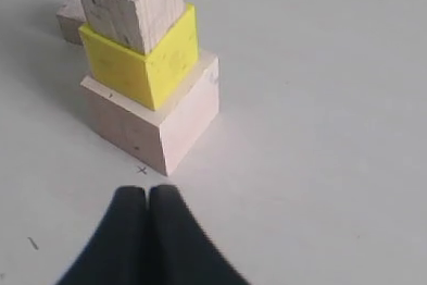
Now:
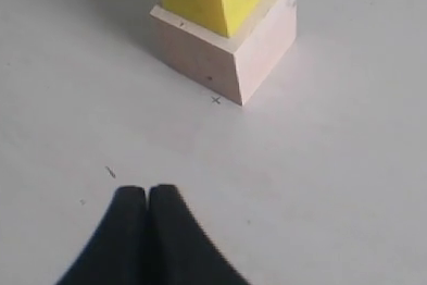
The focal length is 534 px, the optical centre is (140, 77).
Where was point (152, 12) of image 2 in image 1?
[83, 82]
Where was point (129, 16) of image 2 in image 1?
[61, 83]
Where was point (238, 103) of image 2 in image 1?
[163, 174]
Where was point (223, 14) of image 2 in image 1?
[149, 89]
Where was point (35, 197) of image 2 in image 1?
out of view
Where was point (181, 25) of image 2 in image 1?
[110, 96]
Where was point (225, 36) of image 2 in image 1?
[151, 109]
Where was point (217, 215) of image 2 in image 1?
out of view
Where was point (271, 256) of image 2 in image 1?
out of view
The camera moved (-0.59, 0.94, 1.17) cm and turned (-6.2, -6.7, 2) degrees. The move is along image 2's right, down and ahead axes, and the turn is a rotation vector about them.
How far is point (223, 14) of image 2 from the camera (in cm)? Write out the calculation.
Match in image 1: (149, 89)
Lens distortion: small
Corrected for the turn = (149, 89) rotated by (6.2, 6.7, -2) degrees = (211, 29)
Shift in y = 29 − 14 = 15 px
Pixels from centre = 29 − 77 = -48 px
Depth = (focal length × move down − pixels from centre × move ahead) ÷ shift = (534 × 0.94 − (-48) × 1.17) ÷ 15 = (501.96 − (-56.16)) ÷ 15 = 558.12 ÷ 15 = 37.2 cm
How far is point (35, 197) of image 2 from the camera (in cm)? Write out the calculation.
Match in image 1: out of view, so can't triangulate
Estimated depth ≈ 44.7 cm
